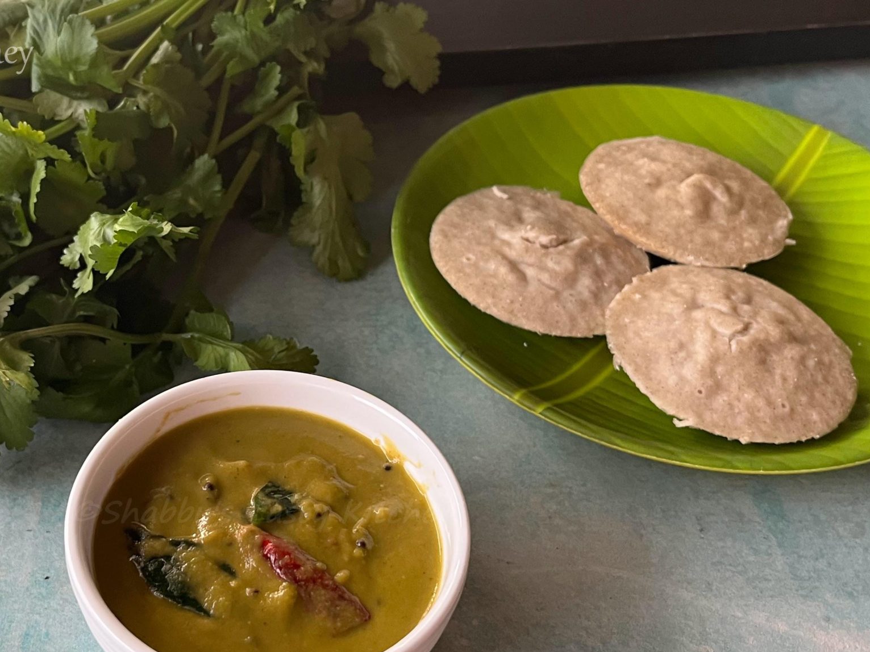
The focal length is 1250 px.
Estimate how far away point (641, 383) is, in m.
0.355
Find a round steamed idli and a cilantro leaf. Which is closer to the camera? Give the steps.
Round steamed idli: pixel (732, 354), depth ≈ 35.4 cm
Cilantro leaf: pixel (333, 192), depth ≈ 39.1 cm
Depths: 35.4 < 39.1
Closer: round steamed idli
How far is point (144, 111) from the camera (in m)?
0.352
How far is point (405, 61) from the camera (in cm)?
40.0
